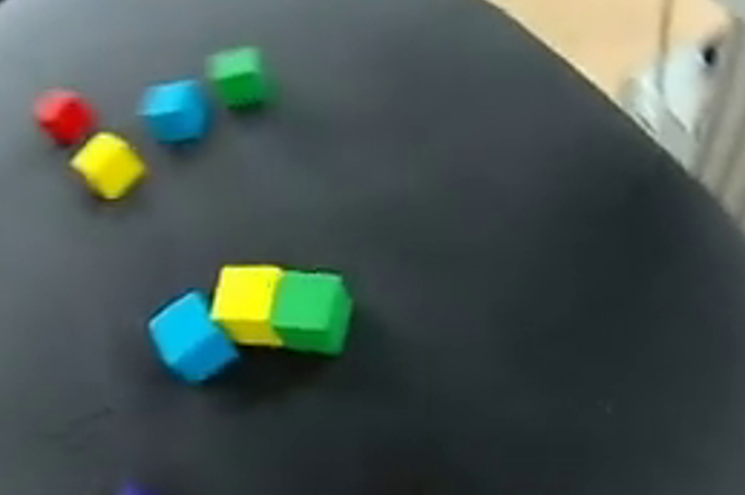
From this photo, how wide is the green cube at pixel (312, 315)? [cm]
3.6 cm.
